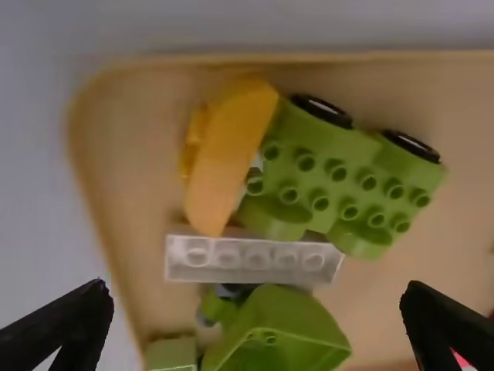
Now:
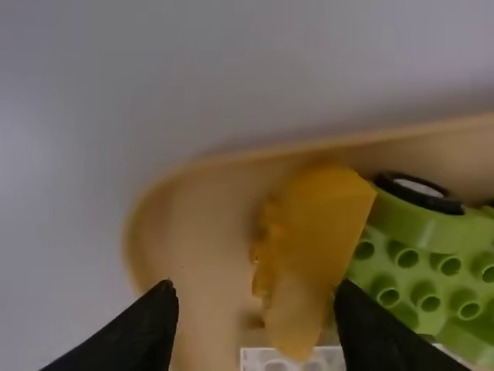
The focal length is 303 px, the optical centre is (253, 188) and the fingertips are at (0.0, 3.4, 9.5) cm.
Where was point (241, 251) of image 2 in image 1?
[172, 153]
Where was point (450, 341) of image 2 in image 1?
[335, 237]
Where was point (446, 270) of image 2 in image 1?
[336, 177]
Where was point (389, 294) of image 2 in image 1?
[289, 193]
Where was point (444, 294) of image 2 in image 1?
[333, 197]
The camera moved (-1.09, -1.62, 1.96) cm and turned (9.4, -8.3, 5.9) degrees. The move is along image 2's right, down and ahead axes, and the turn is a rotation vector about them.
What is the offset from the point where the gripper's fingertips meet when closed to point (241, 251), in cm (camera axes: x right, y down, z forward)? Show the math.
Same point in image 1: (172, 153)
Lens distortion: small
Corrected for the turn = (172, 153) rotated by (-9.4, 8.3, -5.9) degrees = (217, 209)
Parallax in y = 209 - 251 = -42 px
Pixels from centre = 209 - 188 = 21 px
Depth = (focal length · move down - pixels from centre · move ahead) / parallax = (303 · (-1.62) - 21 · 1.96) / (-42) = (-490.86 - 41.16) / (-42) = -532.02 / (-42) = 12.7 cm
Right of the camera = (x - centre x) · depth / focal length = (241 - 253) · 12.7 / 303 = -0.5 cm
Down from the camera = (y - centre y) · depth / focal length = (251 - 188) · 12.7 / 303 = 2.6 cm
From the fingertips = (right, down, depth) - fingertips = (-0.5, 2.6, 12.7) - (0.0, 3.4, 9.5) = (-0.5, -0.8, 3.2) cm
Between the fingers? no
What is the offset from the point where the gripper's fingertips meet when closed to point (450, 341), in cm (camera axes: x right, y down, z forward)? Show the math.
Same point in image 1: (335, 237)
Lens distortion: small
Corrected for the turn = (335, 237) rotated by (-9.4, 8.3, -5.9) degrees = (397, 282)
Parallax in y = 282 - 341 = -59 px
Pixels from centre = 282 - 188 = 94 px
Depth = (focal length · move down - pixels from centre · move ahead) / parallax = (303 · (-1.62) - 94 · 1.96) / (-59) = (-490.86 - 184.24) / (-59) = -675.1 / (-59) = 11.4 cm
Right of the camera = (x - centre x) · depth / focal length = (450 - 253) · 11.4 / 303 = 7.4 cm
Down from the camera = (y - centre y) · depth / focal length = (341 - 188) · 11.4 / 303 = 5.8 cm
From the fingertips = (right, down, depth) - fingertips = (7.4, 5.8, 11.4) - (0.0, 3.4, 9.5) = (7.4, 2.4, 1.9) cm
Between the fingers? no
